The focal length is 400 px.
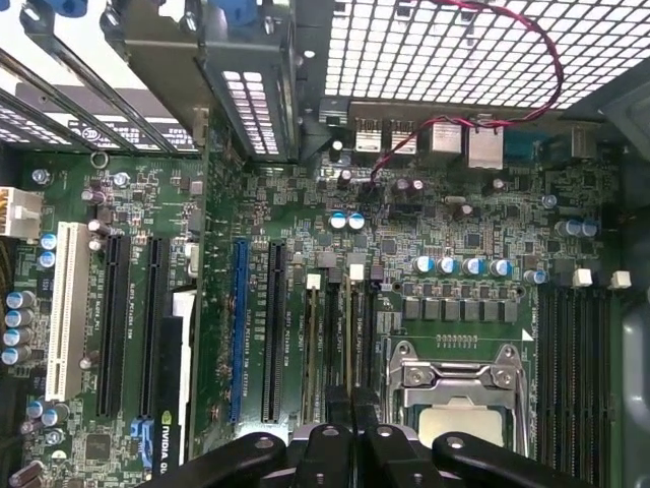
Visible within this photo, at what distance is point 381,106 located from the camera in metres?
0.183

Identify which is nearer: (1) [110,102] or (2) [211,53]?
(2) [211,53]

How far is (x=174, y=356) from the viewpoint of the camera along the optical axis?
13.9cm

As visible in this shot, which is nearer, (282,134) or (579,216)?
(282,134)

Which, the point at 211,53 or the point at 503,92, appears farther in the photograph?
the point at 503,92

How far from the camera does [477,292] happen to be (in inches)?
8.42

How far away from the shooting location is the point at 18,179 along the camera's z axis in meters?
0.208

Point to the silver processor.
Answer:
[462, 428]

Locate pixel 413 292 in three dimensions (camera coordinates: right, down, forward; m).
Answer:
(0.048, 0.022, 0.213)

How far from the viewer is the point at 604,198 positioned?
0.221 m

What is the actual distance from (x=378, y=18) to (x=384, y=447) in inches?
4.86

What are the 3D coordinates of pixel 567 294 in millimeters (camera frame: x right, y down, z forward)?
(129, 23, 210)

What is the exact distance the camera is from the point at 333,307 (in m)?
0.208

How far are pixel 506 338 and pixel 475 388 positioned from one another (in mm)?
32

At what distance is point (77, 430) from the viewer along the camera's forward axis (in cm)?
20.2

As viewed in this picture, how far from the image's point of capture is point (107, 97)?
144mm

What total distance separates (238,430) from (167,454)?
7.1cm

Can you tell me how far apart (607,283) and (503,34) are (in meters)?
0.139
